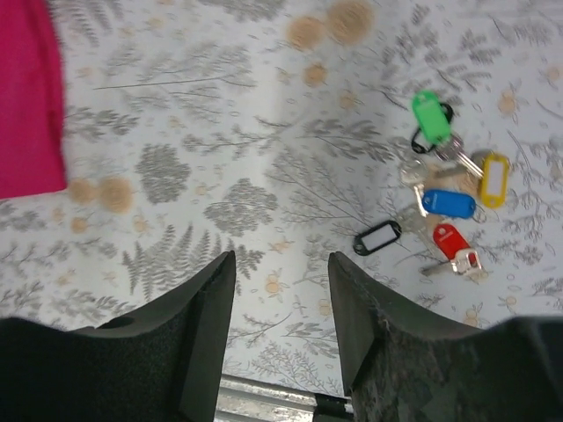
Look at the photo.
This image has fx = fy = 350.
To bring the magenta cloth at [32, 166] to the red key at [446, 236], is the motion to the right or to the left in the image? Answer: right
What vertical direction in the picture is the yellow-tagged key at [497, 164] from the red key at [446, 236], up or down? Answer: up
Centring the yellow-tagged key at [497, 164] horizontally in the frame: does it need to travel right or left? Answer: left
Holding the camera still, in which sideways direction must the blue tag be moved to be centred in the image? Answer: left
